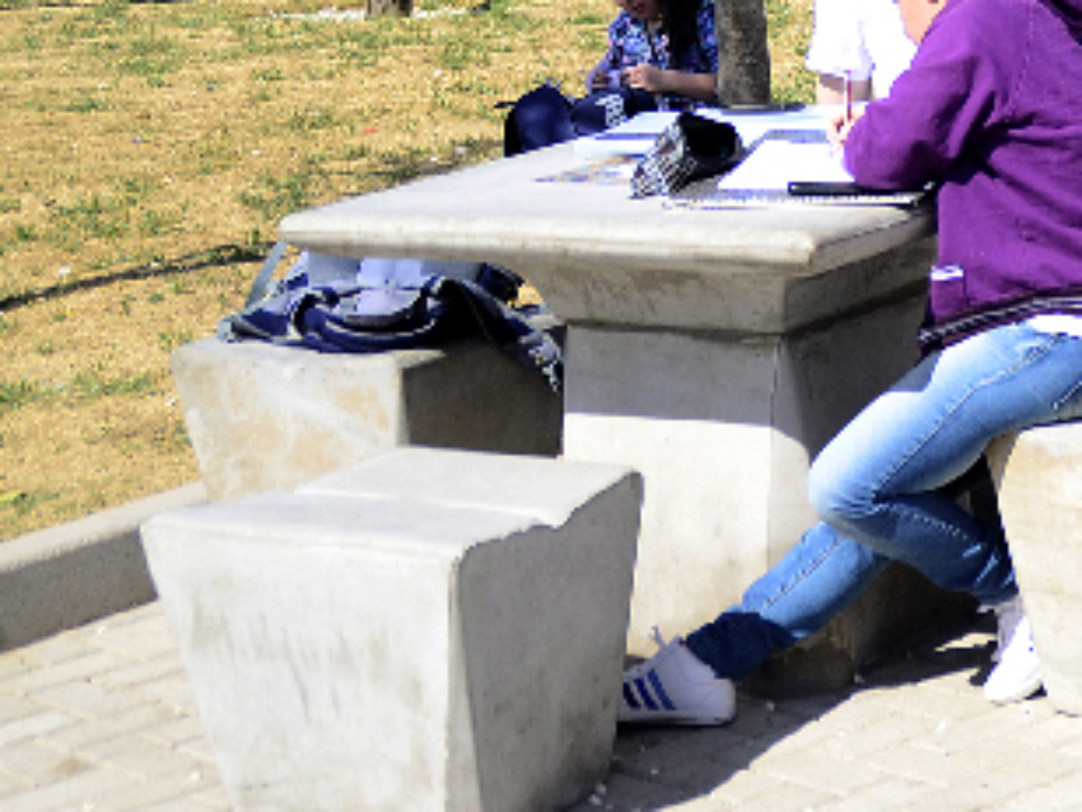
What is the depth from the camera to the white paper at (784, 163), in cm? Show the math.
Edges: (724, 177), (852, 182)
Physical span across the view ≈ 24.0 cm
Span in pixels = sqrt((852 - 724)^2 + (182 - 177)^2) = 128 px
Focal length ≈ 2460 px
Depth = focal length * physical span / span in pixels = 2460 * 24.0 / 128 = 461.2 cm
